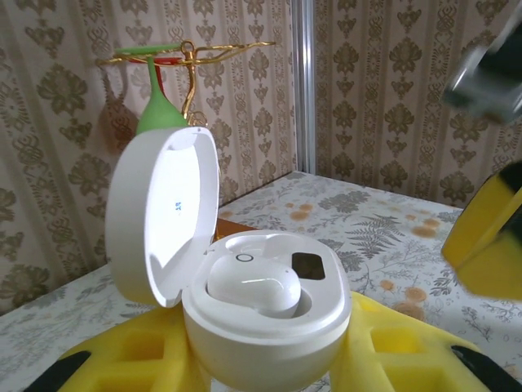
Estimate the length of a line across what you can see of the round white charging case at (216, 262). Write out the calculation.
Actual size ≈ 5.8 cm
Edges: (117, 165), (326, 369)
Apparent size = √((326 − 117)² + (369 − 165)²) = 292 px
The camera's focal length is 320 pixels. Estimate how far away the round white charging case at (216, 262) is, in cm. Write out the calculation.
Depth = focal length × actual size / apparent size = 320 × 5.8 / 292 = 6.4 cm
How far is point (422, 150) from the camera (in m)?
0.715
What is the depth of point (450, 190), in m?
0.703
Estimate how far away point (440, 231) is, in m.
0.577
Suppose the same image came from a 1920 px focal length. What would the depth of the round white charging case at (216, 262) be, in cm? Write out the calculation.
Depth = focal length × actual size / apparent size = 1920 × 5.8 / 292 = 38.1 cm
